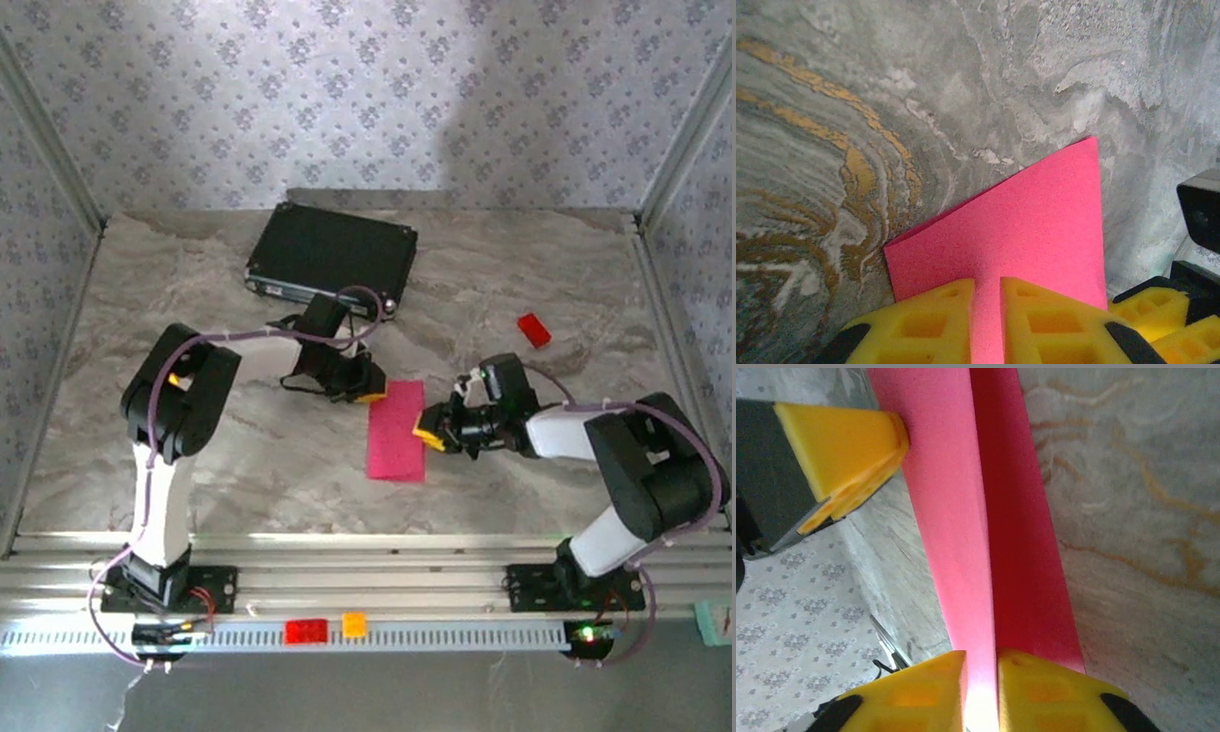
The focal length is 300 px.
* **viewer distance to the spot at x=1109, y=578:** 3in
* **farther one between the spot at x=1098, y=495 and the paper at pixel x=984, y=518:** The paper at pixel x=984, y=518
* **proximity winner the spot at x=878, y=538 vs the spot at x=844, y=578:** The spot at x=878, y=538
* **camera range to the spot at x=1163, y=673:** 3in
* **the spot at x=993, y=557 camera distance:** 4in
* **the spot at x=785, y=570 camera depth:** 25in
